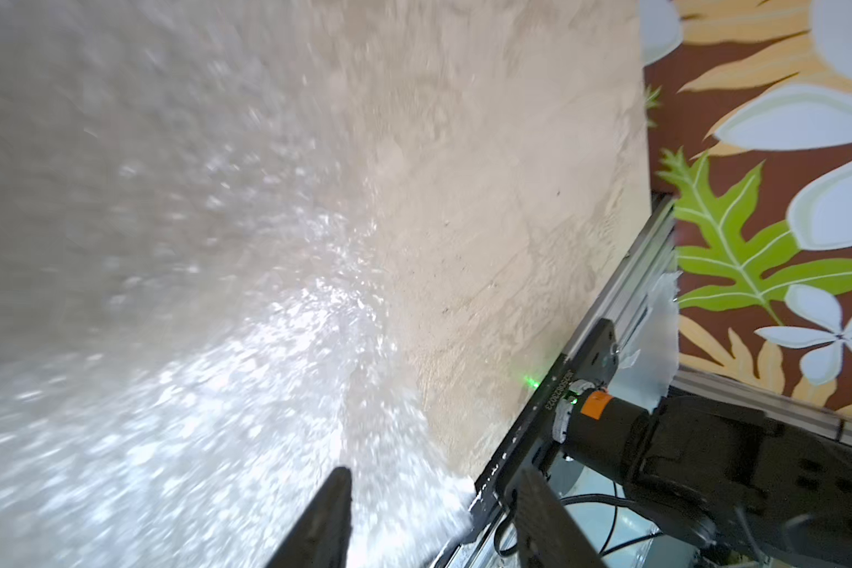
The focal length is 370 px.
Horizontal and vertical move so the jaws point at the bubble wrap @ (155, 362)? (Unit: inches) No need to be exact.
4 left, 0 up
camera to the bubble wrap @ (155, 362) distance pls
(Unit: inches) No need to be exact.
5
